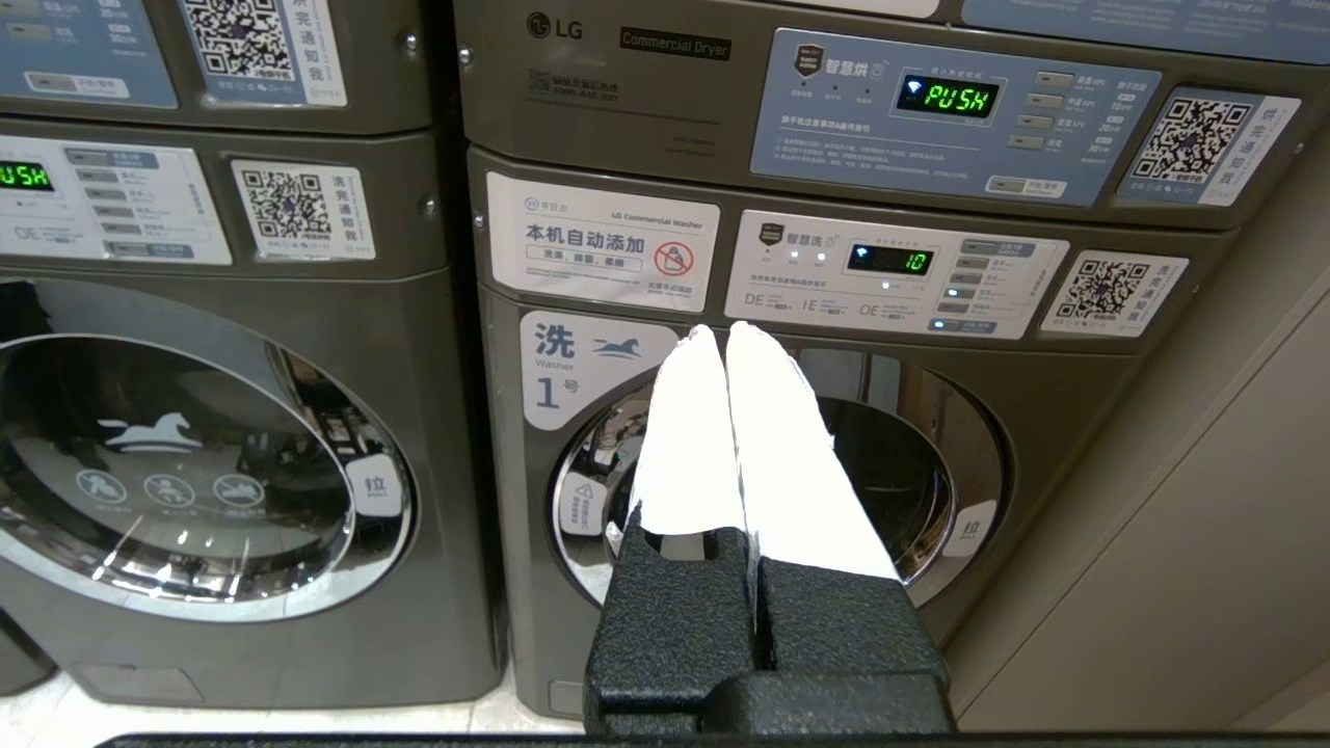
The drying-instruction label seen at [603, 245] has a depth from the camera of 568 mm.
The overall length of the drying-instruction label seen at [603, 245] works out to 187 mm.
